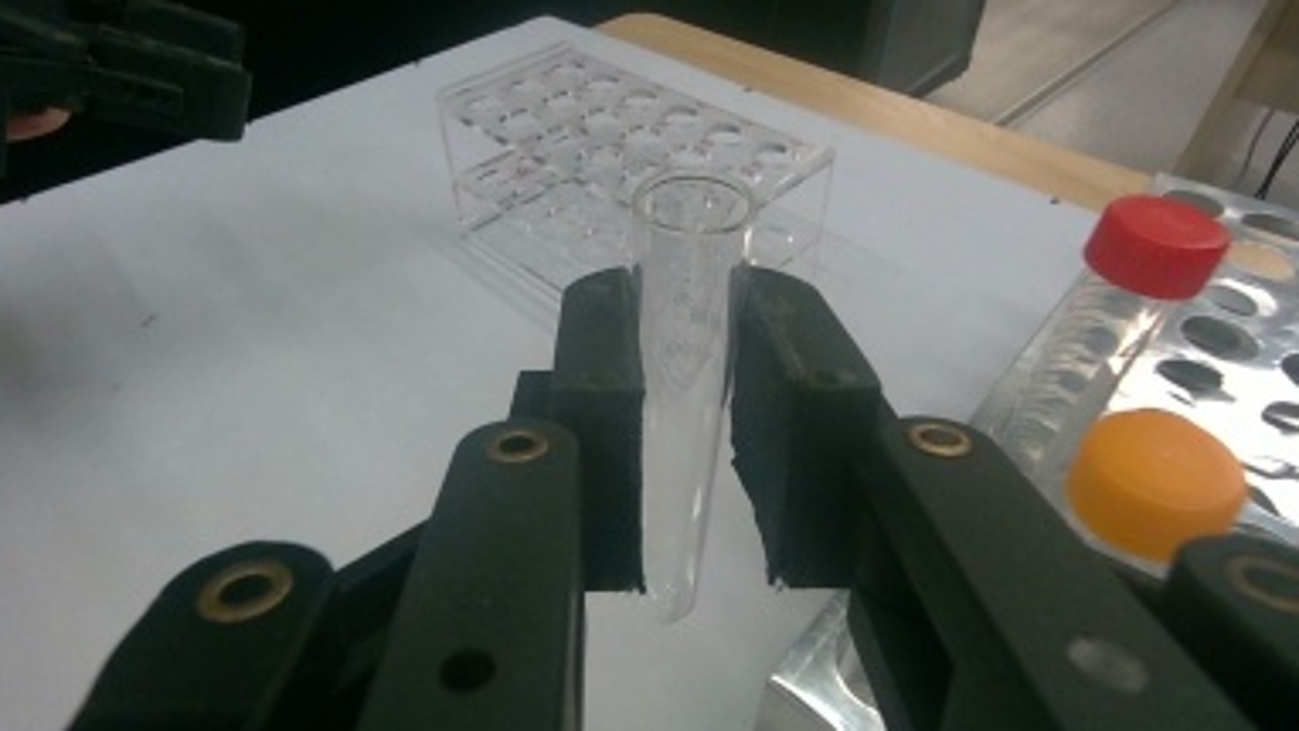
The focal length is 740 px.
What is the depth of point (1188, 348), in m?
0.199
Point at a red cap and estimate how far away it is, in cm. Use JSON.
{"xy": [1157, 246], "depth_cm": 13.1}
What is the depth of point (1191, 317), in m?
0.208
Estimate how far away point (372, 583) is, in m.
0.068
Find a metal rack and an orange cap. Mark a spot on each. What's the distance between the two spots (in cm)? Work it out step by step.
Metal rack: pixel (1273, 341), depth ≈ 20.0 cm
Orange cap: pixel (1151, 477), depth ≈ 10.3 cm
Offset in the image plane ≈ 10.3 cm
Depth offset = 20.0 − 10.3 = 9.7 cm
Straight-line distance = √(offset in the image plane² + depth offset²) = √(10.3² + 9.7²) = 14.1 cm
